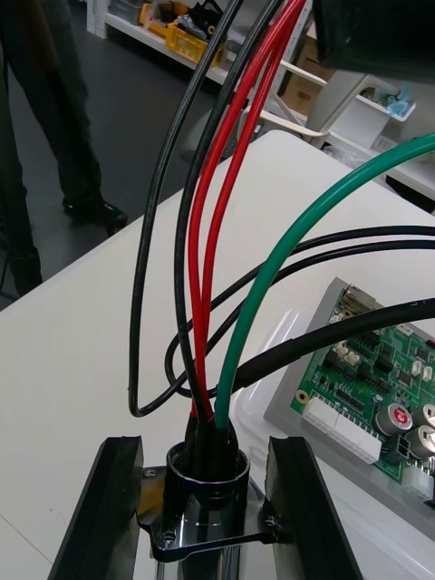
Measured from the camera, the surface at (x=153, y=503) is 3.6 in away.
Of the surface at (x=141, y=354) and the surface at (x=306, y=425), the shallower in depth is the surface at (x=306, y=425).
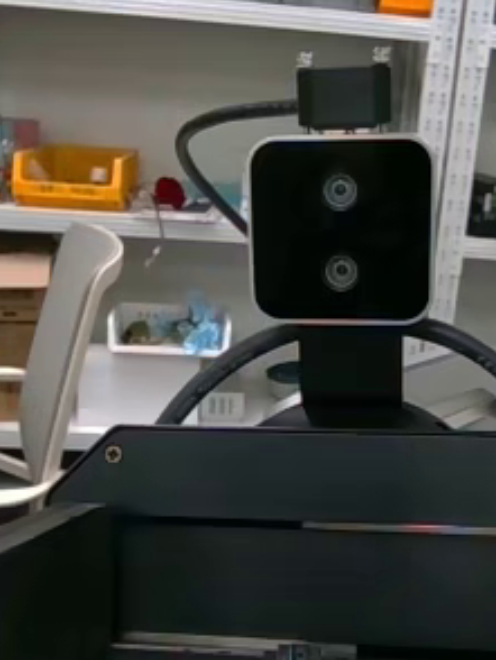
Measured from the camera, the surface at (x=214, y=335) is 104.7 in away.
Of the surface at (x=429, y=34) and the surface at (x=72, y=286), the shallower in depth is the surface at (x=72, y=286).
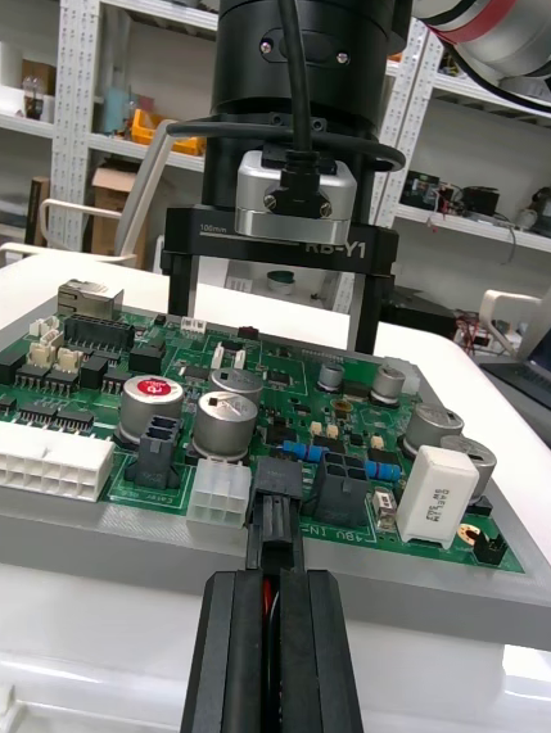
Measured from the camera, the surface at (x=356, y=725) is 3.0 in away.
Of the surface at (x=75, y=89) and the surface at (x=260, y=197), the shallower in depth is the surface at (x=260, y=197).
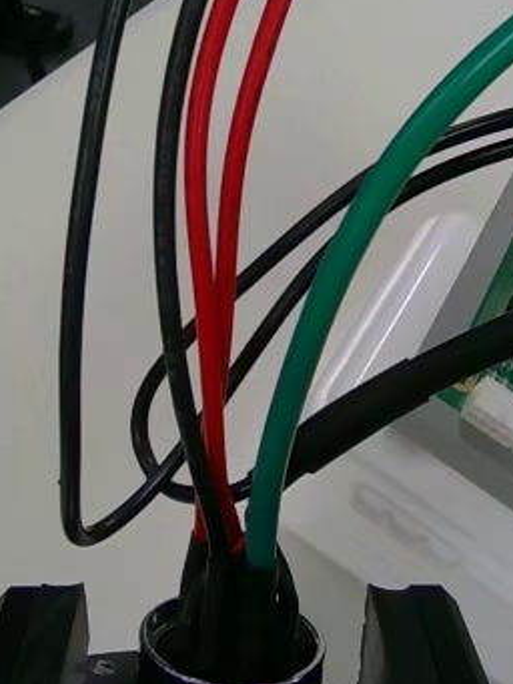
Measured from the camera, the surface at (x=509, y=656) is 13.6 in away.
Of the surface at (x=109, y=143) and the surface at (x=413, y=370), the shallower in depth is the surface at (x=413, y=370).
